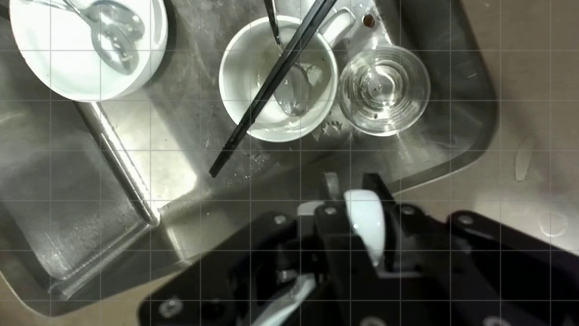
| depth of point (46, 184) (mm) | 374 |
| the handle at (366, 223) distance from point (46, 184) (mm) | 377 |
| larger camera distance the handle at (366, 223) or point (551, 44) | point (551, 44) |
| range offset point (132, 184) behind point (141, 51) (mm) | 84 |
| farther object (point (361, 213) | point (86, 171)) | point (86, 171) |
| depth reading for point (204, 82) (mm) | 419 |
